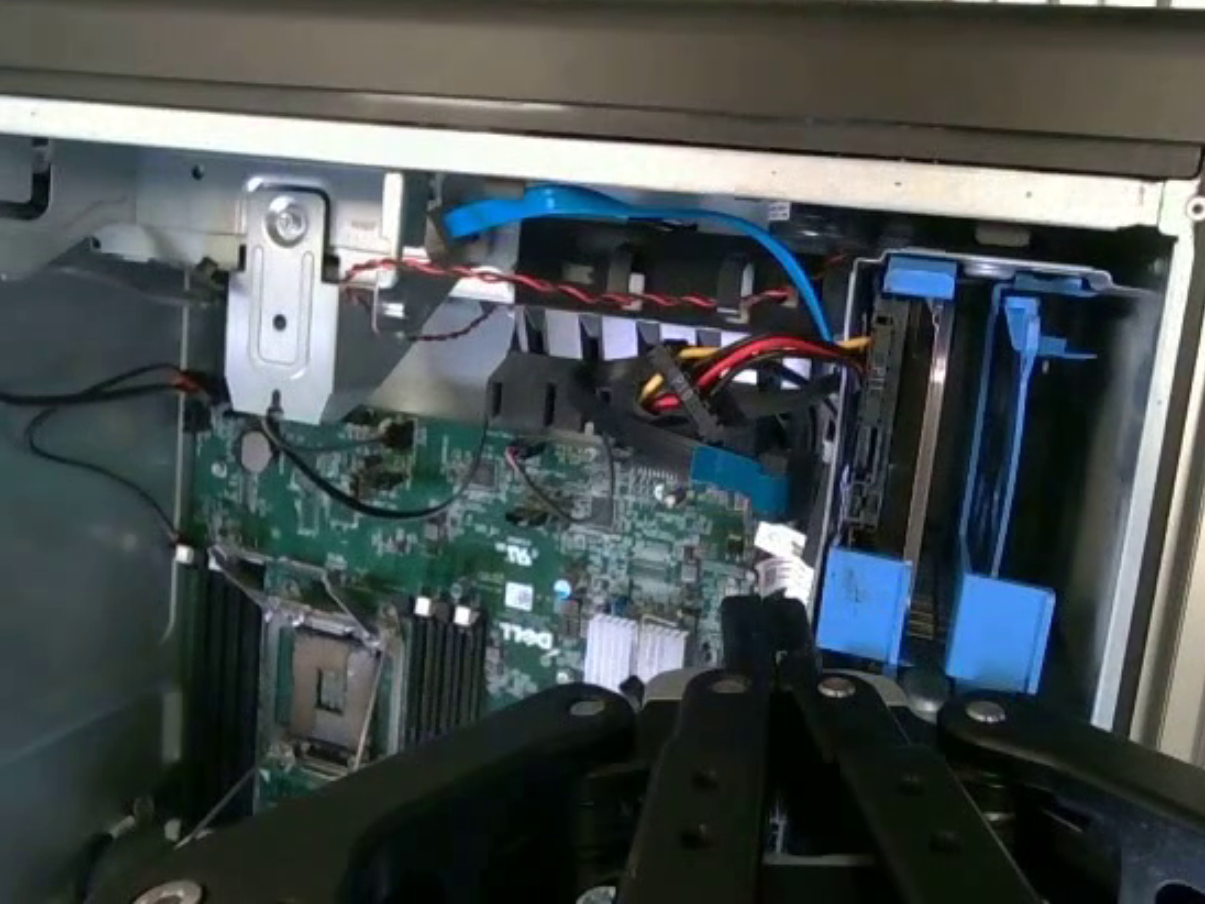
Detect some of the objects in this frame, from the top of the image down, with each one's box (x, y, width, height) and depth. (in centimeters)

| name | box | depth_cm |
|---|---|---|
| silver metal bracket | [224, 187, 117, 235] | 32.1 |
| green motherboard | [189, 411, 565, 343] | 39.5 |

